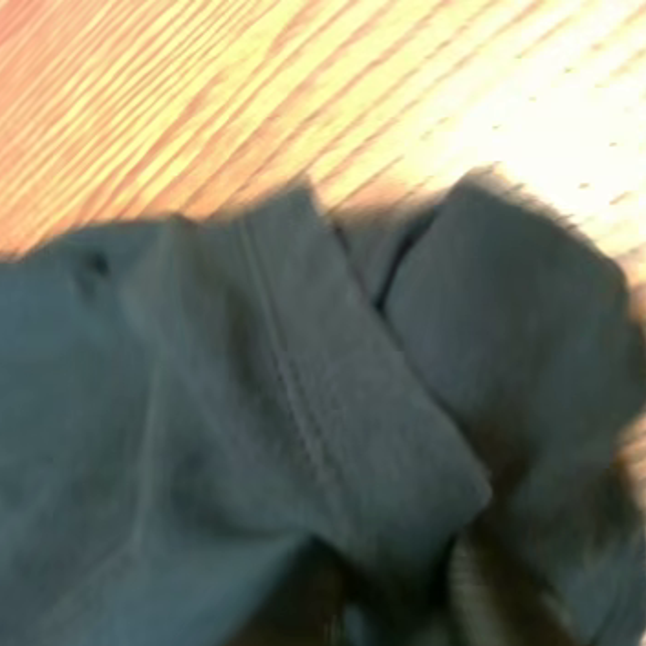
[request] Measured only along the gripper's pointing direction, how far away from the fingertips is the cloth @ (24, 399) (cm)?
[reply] 13.9 centimeters.
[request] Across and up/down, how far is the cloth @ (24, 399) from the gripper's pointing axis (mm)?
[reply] Left 158 millimeters and down 59 millimeters.
